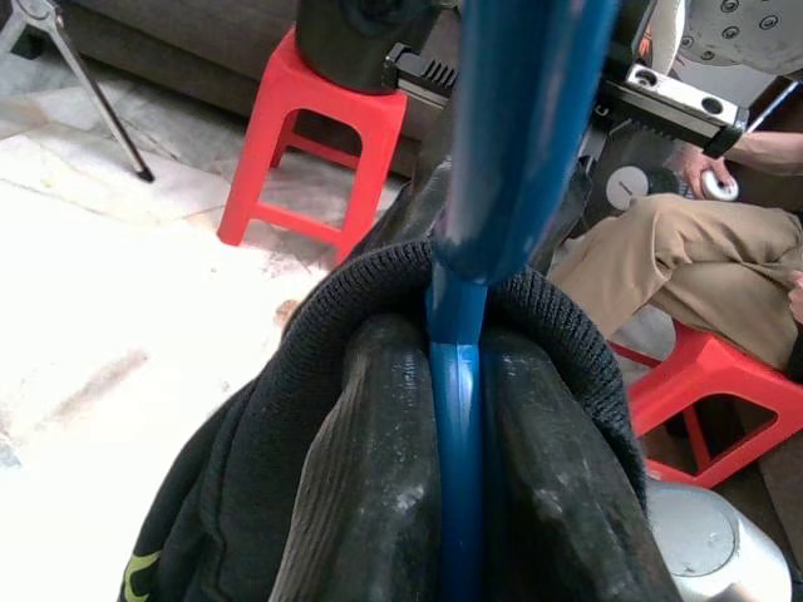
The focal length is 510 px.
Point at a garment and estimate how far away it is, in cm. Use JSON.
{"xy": [712, 262], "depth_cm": 85.0}
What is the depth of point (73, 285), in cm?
95.0
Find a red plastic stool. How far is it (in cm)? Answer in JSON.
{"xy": [291, 88], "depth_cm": 96.6}
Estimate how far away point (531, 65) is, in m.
0.050
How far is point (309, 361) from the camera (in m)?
0.095
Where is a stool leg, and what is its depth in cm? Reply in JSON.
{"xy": [266, 122], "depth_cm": 100.7}
